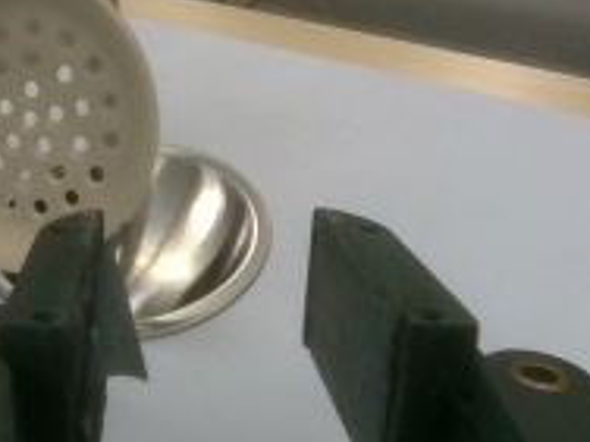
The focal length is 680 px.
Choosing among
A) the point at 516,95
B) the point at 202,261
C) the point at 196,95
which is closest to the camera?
the point at 202,261

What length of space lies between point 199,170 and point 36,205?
0.150 metres

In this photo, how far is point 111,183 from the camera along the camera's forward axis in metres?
0.219

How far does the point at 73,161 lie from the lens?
0.217 m

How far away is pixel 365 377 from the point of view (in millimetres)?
87

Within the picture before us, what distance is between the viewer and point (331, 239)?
99 millimetres

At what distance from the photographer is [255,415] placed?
0.891 feet

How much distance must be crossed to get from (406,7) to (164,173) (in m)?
1.541

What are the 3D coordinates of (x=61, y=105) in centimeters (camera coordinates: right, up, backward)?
(-7.6, 3.8, -21.1)

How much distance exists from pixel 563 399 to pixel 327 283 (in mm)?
35

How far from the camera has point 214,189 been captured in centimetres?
35.8

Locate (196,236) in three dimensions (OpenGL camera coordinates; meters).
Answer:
(-0.049, -0.008, -0.333)

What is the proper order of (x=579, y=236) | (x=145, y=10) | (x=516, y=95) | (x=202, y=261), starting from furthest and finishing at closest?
(x=145, y=10) → (x=516, y=95) → (x=579, y=236) → (x=202, y=261)

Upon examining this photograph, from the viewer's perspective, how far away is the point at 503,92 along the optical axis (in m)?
0.497

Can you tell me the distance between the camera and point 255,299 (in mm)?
316

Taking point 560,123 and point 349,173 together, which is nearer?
point 349,173

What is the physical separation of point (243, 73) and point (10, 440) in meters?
0.420

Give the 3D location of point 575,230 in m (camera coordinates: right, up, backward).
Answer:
(0.133, -0.005, -0.370)

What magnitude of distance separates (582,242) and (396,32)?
4.613 feet

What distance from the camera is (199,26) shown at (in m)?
0.544

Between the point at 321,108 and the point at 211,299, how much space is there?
0.174 meters

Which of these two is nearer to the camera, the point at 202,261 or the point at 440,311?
the point at 440,311
